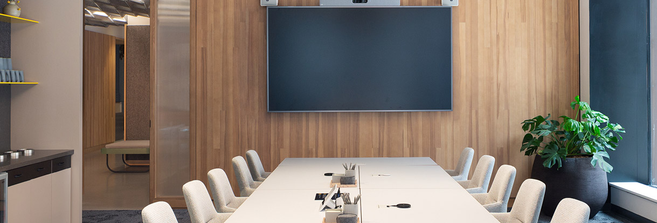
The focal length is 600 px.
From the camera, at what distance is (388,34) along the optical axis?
6738mm

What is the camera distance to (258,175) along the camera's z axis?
5.50 metres

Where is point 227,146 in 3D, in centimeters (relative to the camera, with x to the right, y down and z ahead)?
(-115, 40, 699)

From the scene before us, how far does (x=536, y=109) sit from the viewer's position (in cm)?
682

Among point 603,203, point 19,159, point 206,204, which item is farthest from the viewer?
point 603,203

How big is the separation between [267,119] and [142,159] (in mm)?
5418

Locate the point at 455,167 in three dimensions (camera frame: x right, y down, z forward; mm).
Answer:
(1472, 644, 6908)

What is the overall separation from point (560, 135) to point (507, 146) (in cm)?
61

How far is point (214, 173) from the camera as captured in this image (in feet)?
13.4

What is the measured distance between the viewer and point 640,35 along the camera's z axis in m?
5.85

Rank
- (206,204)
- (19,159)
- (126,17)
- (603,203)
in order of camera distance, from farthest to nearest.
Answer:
(126,17) → (603,203) → (19,159) → (206,204)

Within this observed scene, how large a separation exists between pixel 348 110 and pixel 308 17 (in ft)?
3.71

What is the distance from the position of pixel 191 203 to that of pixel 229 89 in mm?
3631

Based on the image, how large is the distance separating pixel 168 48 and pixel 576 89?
4.69 metres

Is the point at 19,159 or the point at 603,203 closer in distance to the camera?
the point at 19,159

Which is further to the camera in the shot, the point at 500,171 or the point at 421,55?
the point at 421,55

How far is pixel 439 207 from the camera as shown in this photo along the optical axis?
10.7 feet

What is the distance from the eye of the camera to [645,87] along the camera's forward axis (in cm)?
577

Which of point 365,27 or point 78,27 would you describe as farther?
point 365,27

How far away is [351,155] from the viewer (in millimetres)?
6958

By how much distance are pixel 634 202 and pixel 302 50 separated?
149 inches

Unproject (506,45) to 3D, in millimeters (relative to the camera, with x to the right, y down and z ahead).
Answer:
(2038, -753, 6814)

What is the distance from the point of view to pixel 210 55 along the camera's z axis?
693cm
